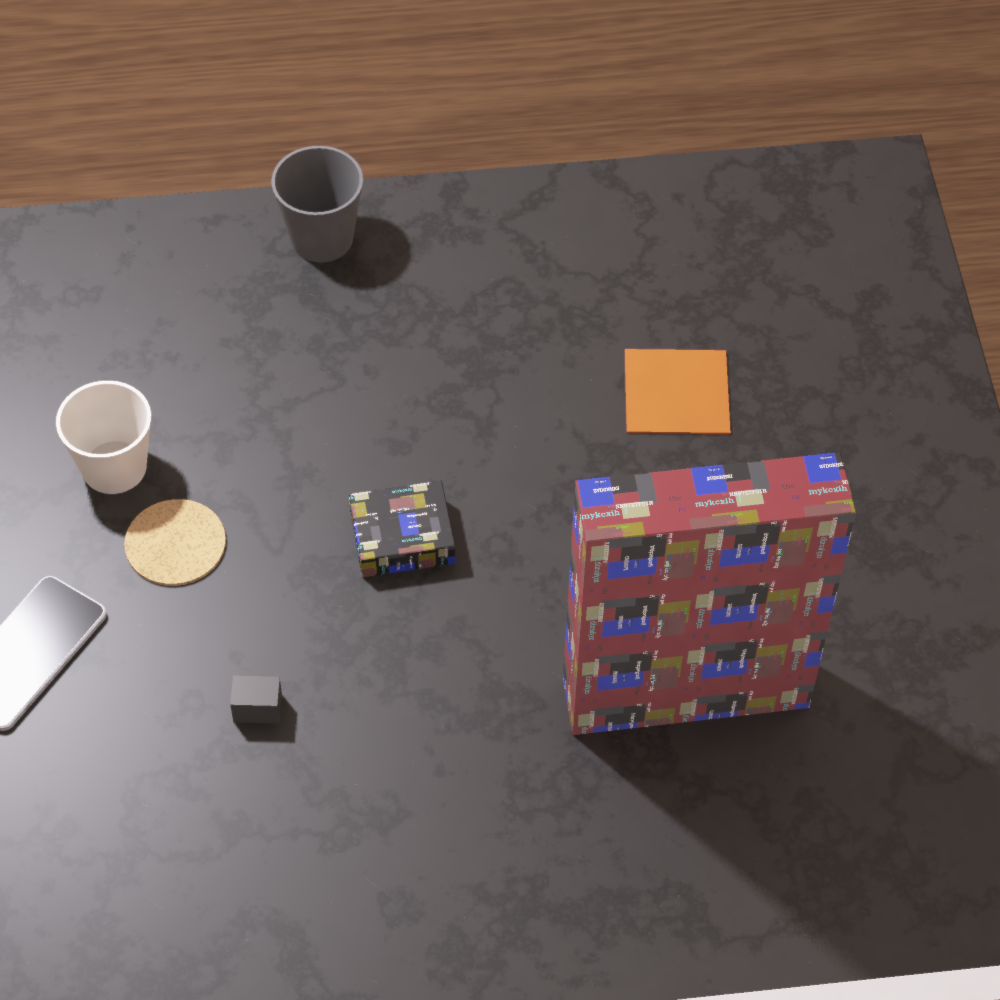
depth separation pixel column 666, row 483 to the cup at column 106, row 434: 37 centimetres.
lens-to-tile at column 676, row 391 distance: 222 centimetres.
the box at column 402, row 528 distance from lens: 210 centimetres.
less depth (pixel column 628, row 505 vs pixel column 801, row 85): Pixel column 628, row 505.
pixel column 700, row 358 z distance from camera: 224 centimetres.
